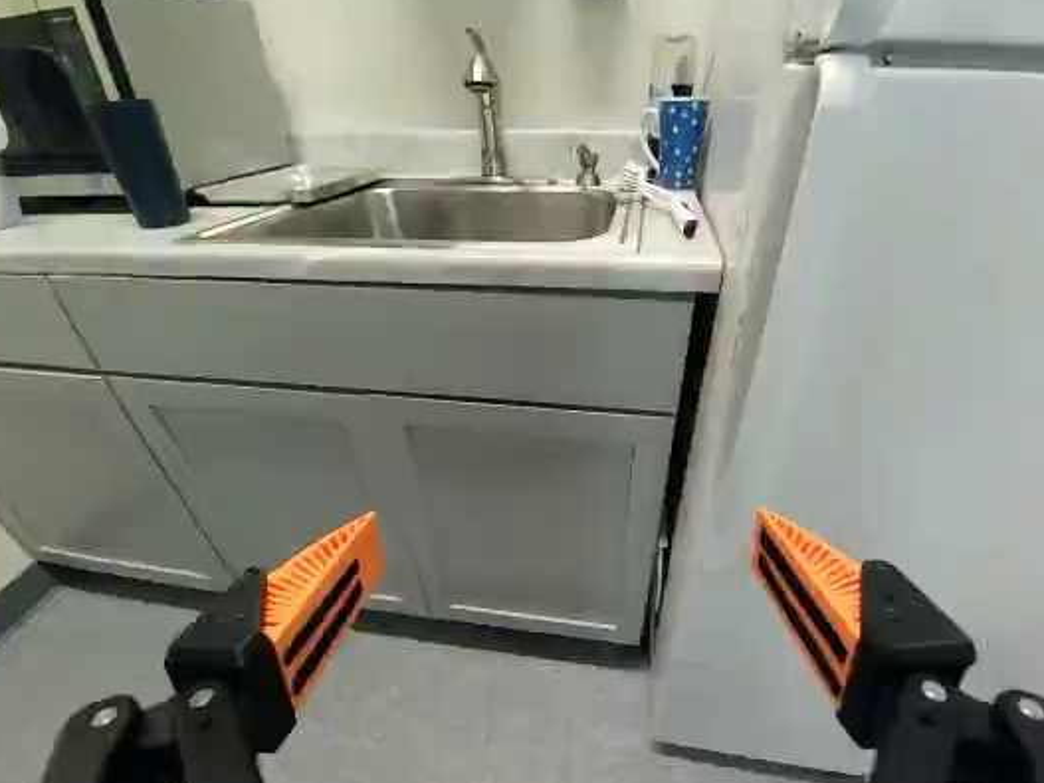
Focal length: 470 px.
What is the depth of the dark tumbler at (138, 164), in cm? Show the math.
True size ≈ 7.8 cm
Edges: (113, 173), (169, 153)
Size in the image = sqrt((169 - 113)^2 + (173 - 153)^2) = 59 px
Depth = focal length * true size / size in the image = 470 * 7.8 / 59 = 62.1 cm
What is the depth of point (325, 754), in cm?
81.9
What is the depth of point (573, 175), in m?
1.003
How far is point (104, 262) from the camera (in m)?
0.618
